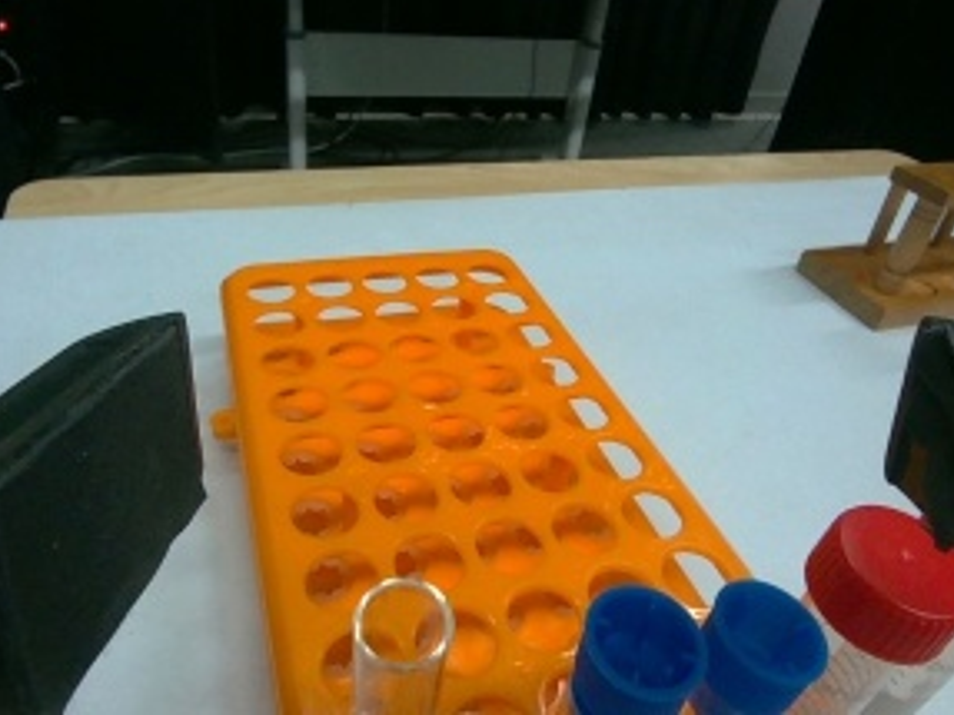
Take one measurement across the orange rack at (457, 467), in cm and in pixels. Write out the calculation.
Actual size ≈ 12.2 cm
Edge pixels: (254, 522), (638, 429)
Size in the image = sqrt((638 - 254)^2 + (522 - 429)^2) = 395 px
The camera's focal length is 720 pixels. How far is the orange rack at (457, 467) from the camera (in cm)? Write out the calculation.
Distance from the camera = focal length * actual size / size in the image = 720 * 12.2 / 395 = 22.2 cm
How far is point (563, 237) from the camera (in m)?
0.451
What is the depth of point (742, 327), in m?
0.391
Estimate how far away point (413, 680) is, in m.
0.104
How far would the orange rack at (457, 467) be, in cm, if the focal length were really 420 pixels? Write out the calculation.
Distance from the camera = focal length * actual size / size in the image = 420 * 12.2 / 395 = 13.0 cm
